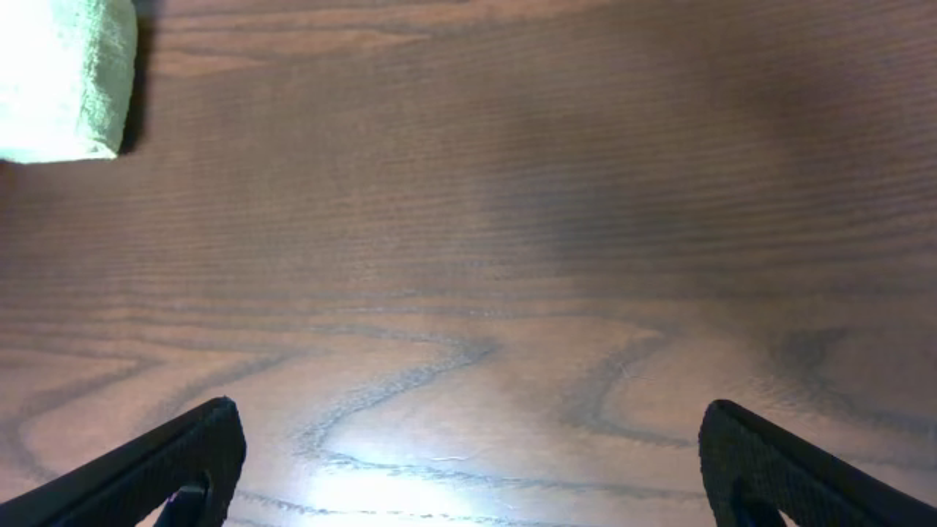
Counting only the direction the gripper points, the cloth at pixel (60, 73) is ahead of the jaw tips by 214 mm.
Compared with the fingertips, the cloth at pixel (60, 73) sits off to the side by 231 mm left.
On the wrist cam picture, the cloth at pixel (60, 73) is away from where the fingers aim, vertically, by 57 mm up.
